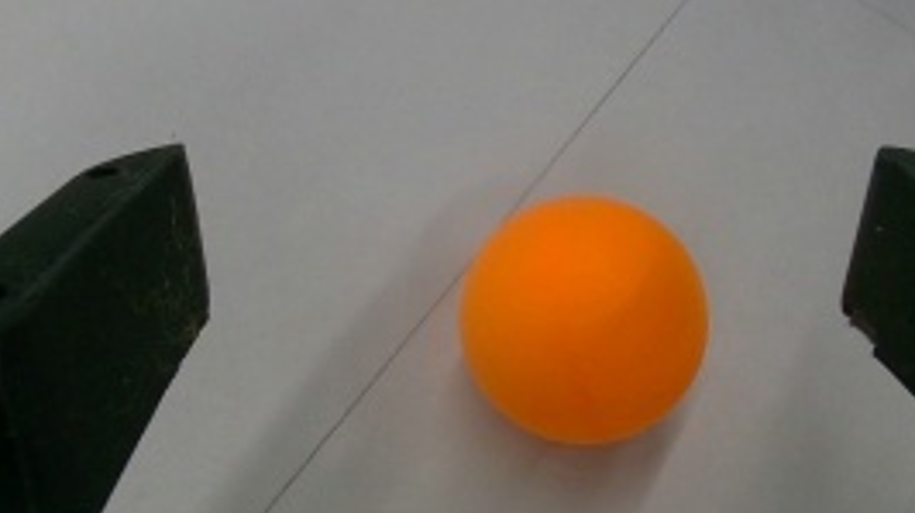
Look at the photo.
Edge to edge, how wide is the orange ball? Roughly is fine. 4 cm
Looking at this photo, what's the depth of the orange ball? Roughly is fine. 11 cm
